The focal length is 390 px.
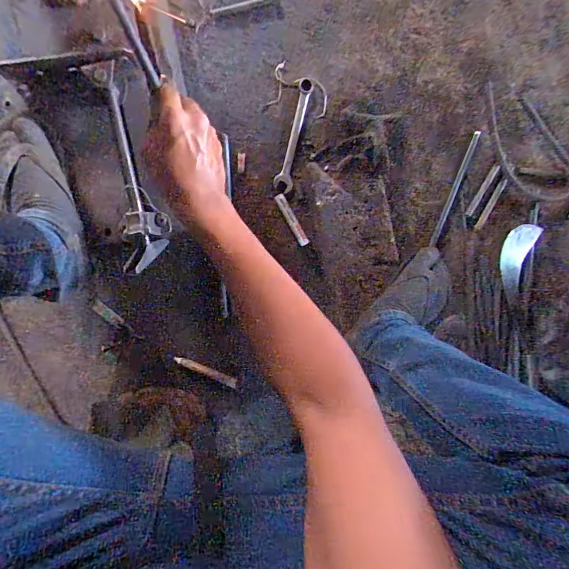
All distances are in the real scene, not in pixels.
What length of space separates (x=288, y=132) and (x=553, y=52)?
0.552 metres

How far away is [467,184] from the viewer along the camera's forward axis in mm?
779

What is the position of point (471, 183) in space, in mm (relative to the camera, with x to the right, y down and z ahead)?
(373, -201, 776)

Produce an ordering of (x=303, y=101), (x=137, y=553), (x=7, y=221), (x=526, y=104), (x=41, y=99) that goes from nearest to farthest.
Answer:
(x=137, y=553)
(x=7, y=221)
(x=41, y=99)
(x=303, y=101)
(x=526, y=104)

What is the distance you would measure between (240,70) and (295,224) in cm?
28.4

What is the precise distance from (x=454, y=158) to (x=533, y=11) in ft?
1.016

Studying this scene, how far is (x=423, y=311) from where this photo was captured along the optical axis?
1.983 ft

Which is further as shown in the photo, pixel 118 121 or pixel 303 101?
pixel 303 101

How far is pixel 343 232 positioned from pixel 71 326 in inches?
19.75

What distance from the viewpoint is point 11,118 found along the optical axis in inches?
22.54

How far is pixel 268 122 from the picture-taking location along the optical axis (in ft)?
2.224

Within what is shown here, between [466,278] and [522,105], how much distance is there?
1.162ft

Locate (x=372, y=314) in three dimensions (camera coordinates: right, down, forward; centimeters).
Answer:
(14.0, 4.8, 61.7)

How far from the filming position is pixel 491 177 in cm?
76.1

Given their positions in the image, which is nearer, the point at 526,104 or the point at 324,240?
the point at 324,240

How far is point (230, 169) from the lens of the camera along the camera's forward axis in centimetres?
68.1

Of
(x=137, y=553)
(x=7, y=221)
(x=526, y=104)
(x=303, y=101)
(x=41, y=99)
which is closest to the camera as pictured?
(x=137, y=553)

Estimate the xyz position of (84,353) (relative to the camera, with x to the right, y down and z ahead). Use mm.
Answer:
(-352, 122, 686)

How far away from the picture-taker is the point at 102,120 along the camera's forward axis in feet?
1.836

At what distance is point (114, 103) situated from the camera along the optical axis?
550 millimetres

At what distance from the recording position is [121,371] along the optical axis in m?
0.691

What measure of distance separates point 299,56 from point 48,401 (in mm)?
750
